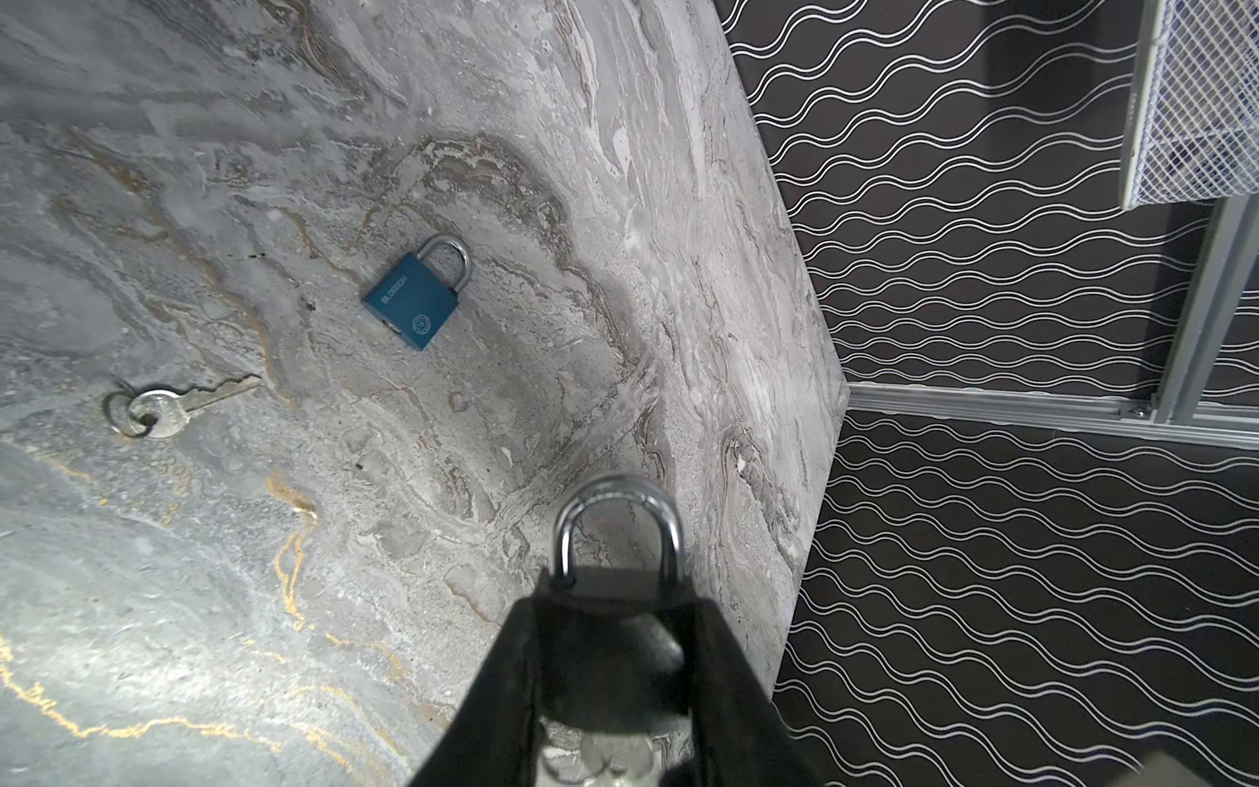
If the arm drove the camera straight at either of the blue padlock at (413, 302) or the dark padlock at (614, 616) at the same speed, which would leave less time to stop before impact?
[A] the dark padlock [B] the blue padlock

A

Cropping away the upper part of the picture bit by bit, which of the dark padlock at (614, 616) or the blue padlock at (413, 302) is the last to remain?
[A] the blue padlock [B] the dark padlock

B

If a vertical line swept across the image from left to right, which would it hit last: the blue padlock at (413, 302) or the key at (164, 408)?
[A] the blue padlock [B] the key

A

Along the image's horizontal, which way should someone push the key at (164, 408) to move it toward the dark padlock at (614, 616), left or right?
[A] right [B] left

A

Which side of the dark padlock at (614, 616) is the midpoint between the blue padlock at (413, 302) and the dark padlock at (614, 616), left or right?
[A] right [B] left

B

Would a student be correct in claiming the camera is closer to the blue padlock at (413, 302) than to the dark padlock at (614, 616)?
[A] yes [B] no

B

